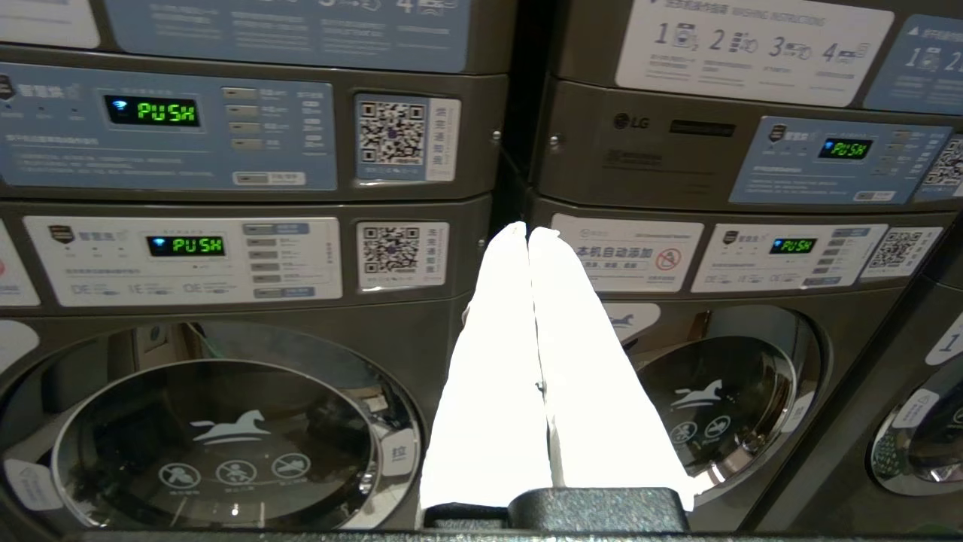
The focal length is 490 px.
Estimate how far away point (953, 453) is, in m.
1.05
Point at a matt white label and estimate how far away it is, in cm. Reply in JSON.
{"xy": [754, 50], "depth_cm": 49.3}
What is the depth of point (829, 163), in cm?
58.6
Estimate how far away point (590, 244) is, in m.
0.60
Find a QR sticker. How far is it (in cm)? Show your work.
Position in the image: (393, 121)
Opposite edges: (360, 131), (425, 135)
Size in the image = √((425 − 360)² + (135 − 131)²) = 65 px
Actual size ≈ 6.4 cm
Distance from the camera = focal length × actual size ÷ size in the image = 490 × 6.4 ÷ 65 = 48.2 cm
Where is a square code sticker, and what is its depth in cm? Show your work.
Position in the image: (402, 247)
Opposite edges: (358, 257), (446, 257)
Size in the image = 446 − 358 = 88 px
Actual size ≈ 10.1 cm
Distance from the camera = focal length × actual size ÷ size in the image = 490 × 10.1 ÷ 88 = 56.2 cm
